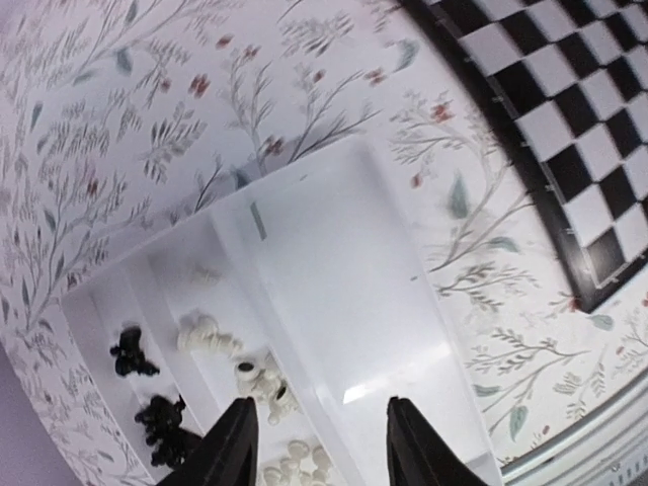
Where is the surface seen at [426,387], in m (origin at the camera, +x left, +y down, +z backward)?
(-0.073, 0.103, -0.217)

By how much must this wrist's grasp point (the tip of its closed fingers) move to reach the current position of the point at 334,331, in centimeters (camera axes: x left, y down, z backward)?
(-0.8, 1.0, -13.0)

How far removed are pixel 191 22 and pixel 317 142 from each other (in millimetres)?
152

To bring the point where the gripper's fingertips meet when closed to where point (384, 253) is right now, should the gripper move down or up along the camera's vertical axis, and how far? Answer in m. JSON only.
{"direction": "up", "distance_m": 0.042}

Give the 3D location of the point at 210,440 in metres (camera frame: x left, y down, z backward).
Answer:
(0.025, 0.046, -0.067)

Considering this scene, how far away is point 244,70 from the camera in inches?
8.87

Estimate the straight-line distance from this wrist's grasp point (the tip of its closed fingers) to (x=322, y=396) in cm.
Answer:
14.7

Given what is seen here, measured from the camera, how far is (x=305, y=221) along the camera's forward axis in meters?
0.22

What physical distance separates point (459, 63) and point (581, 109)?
93mm

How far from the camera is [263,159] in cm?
22.7

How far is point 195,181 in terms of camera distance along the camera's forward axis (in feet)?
0.77

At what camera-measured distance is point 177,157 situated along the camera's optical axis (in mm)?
236

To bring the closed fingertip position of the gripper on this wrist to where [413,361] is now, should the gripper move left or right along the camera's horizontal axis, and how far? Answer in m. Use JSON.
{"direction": "right", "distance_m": 0.062}

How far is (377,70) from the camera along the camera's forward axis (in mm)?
212

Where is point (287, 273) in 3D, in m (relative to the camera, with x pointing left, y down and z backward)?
(0.023, 0.023, -0.226)

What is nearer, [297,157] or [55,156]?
[297,157]

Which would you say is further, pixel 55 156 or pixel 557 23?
pixel 55 156

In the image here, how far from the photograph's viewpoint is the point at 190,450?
234 mm

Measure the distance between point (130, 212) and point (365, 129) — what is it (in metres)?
0.19

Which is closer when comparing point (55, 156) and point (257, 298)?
point (257, 298)

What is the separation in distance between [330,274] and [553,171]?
0.16m

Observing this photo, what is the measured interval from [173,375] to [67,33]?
1.159 ft

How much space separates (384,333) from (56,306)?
0.30m

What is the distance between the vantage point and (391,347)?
219mm

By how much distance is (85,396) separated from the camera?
0.27 meters
